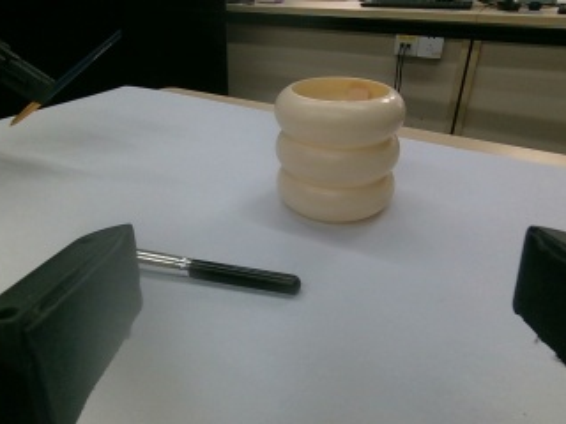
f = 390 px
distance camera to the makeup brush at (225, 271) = 9.9 inches.
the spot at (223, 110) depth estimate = 22.9 inches.
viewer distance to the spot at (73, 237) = 11.9 inches.
